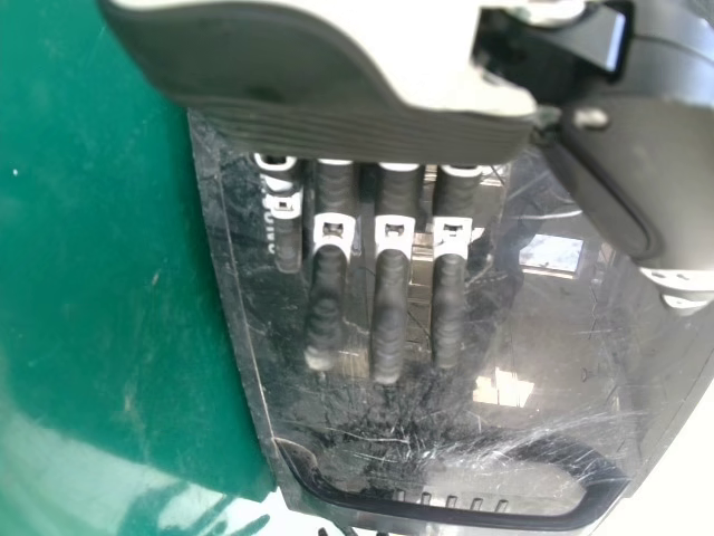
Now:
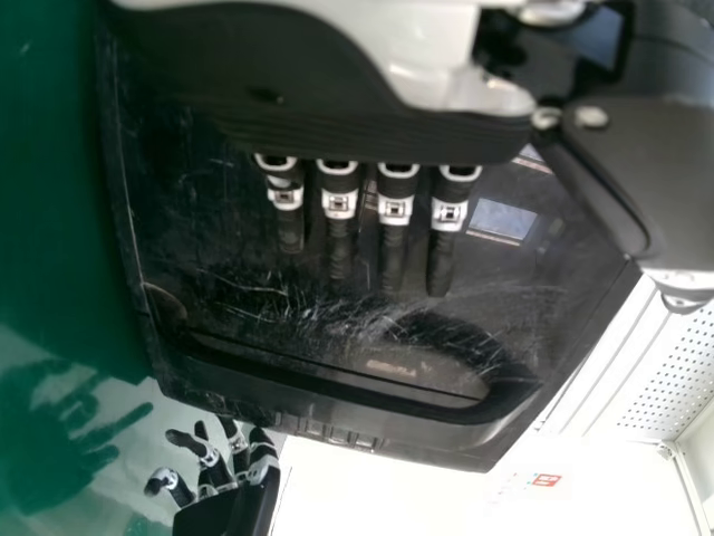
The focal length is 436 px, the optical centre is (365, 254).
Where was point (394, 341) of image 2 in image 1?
[502, 467]
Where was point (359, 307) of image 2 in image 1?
[472, 447]
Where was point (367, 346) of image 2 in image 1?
[479, 473]
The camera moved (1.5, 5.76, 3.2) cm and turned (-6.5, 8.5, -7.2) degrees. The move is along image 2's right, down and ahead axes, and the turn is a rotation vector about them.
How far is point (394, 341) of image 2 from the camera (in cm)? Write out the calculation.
Match in image 1: (502, 467)
Lens distortion: too large to triangulate
Estimated depth ≈ 20.3 cm
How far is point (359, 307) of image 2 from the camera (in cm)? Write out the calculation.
Match in image 1: (472, 447)
Lens distortion: too large to triangulate
Estimated depth ≈ 19.5 cm
